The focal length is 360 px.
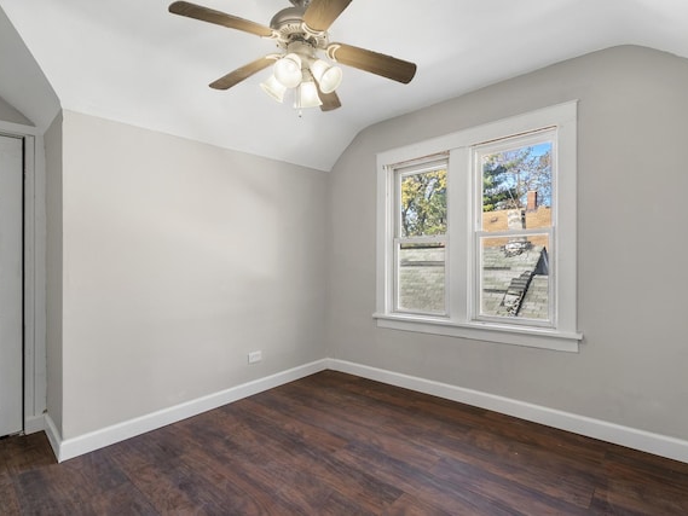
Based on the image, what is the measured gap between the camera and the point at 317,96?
76.4 inches

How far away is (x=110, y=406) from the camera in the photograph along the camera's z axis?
2.51 metres

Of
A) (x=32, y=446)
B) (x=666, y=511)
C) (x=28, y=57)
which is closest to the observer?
(x=666, y=511)

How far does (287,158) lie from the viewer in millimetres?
3604

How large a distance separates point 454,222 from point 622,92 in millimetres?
1405

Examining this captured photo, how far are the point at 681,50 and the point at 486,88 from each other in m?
1.17

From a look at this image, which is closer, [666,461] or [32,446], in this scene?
[666,461]

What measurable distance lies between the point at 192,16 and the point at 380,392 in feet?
10.00

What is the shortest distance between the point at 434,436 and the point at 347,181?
102 inches

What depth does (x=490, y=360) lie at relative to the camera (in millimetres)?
2869

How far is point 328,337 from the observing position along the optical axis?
161 inches

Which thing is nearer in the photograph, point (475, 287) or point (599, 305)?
point (599, 305)

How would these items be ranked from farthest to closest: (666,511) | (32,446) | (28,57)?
(32,446), (28,57), (666,511)

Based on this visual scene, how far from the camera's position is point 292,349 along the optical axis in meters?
3.70

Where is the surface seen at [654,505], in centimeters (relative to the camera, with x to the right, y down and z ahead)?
(155, 123, 175)

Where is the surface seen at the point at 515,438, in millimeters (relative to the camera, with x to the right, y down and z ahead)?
(1176, 1232, 2431)

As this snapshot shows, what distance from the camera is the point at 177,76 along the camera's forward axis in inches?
98.0

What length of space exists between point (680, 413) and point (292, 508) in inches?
91.3

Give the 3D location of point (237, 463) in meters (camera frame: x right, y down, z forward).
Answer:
(-0.65, 1.25, 2.22)

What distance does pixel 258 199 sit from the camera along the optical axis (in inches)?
134

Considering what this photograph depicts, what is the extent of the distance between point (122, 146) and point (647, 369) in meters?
3.77

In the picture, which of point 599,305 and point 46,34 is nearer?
point 46,34

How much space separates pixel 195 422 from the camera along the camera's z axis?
2.79 metres
